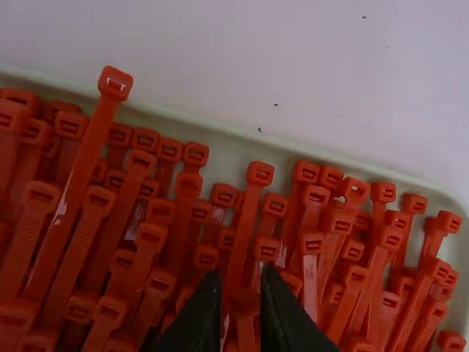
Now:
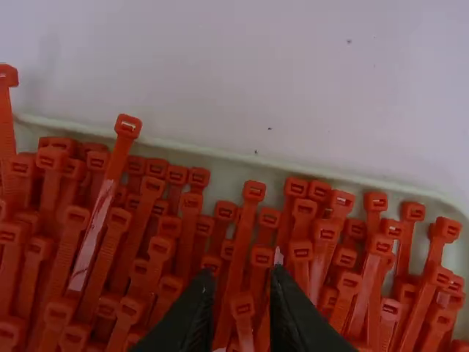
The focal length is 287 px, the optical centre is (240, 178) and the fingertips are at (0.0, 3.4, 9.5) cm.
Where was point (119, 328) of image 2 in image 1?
[97, 335]
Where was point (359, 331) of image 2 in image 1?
[360, 326]
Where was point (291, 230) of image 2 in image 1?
[300, 220]
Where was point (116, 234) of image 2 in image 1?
[95, 219]
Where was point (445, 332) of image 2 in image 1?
[437, 325]
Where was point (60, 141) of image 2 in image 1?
[18, 95]
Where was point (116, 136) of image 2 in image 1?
[99, 95]
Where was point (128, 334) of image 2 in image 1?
[108, 342]
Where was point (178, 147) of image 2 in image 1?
[174, 116]
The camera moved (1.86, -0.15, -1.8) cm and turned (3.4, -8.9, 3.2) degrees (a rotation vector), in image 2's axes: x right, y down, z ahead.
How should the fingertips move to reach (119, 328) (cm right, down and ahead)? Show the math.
Match in image 1: (97, 335)
Lens distortion: small
Corrected for the turn = (97, 335) rotated by (-3.4, 8.9, -3.2) degrees = (154, 354)
Shift in x = 154 - 119 = 35 px
Pixels from centre = 154 - 240 = -86 px
Depth = (focal length * move right - pixels from centre * move ahead) / shift = (287 * 1.86 - (-86) * (-1.8)) / 35 = (533.82 - 154.8) / 35 = 379.02 / 35 = 10.8 cm
Right of the camera = (x - centre x) * depth / focal length = (119 - 240) * 10.8 / 287 = -4.6 cm
Down from the camera = (y - centre y) * depth / focal length = (328 - 178) * 10.8 / 287 = 5.6 cm
From the fingertips = (right, down, depth) - fingertips = (-4.6, 5.6, 10.8) - (0.0, 3.4, 9.5) = (-4.6, 2.2, 1.3) cm
Between the fingers? no
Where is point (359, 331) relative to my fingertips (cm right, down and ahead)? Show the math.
Match in image 1: (360, 326)
Lens distortion: small
Corrected for the turn = (360, 326) rotated by (-3.4, 8.9, -3.2) degrees = (432, 353)
Shift in x = 432 - 359 = 73 px
Pixels from centre = 432 - 240 = 192 px
Depth = (focal length * move right - pixels from centre * move ahead) / shift = (287 * 1.86 - 192 * (-1.8)) / 73 = (533.82 - (-345.6)) / 73 = 879.42 / 73 = 12.0 cm
Right of the camera = (x - centre x) * depth / focal length = (359 - 240) * 12.0 / 287 = 5.0 cm
Down from the camera = (y - centre y) * depth / focal length = (331 - 178) * 12.0 / 287 = 6.4 cm
From the fingertips = (right, down, depth) - fingertips = (5.0, 6.4, 12.0) - (0.0, 3.4, 9.5) = (5.0, 3.0, 2.5) cm
Between the fingers? no
